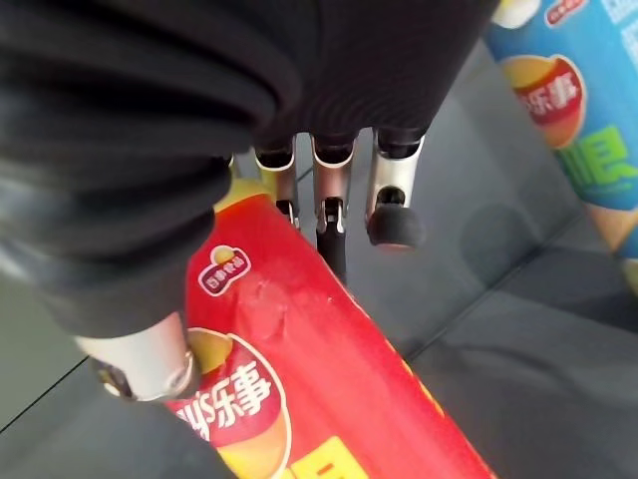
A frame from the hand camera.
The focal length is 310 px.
**Question:** Point 445,54 — depth? Answer in a sentence.
**Answer:** From where the picture was taken, point 445,54 is about 0.065 m away.

**Question:** Of point 325,310 and point 289,92, which is a longer way from the camera? Answer in a sentence.
**Answer:** Ranking point 325,310 and point 289,92 by depth, the farther comes out as point 325,310.

**Question:** Depth difference? point 540,222 vs. point 337,336. Answer in a sentence.
**Answer:** Relative to the camera, point 540,222 is deeper than point 337,336 by 0.249 m.

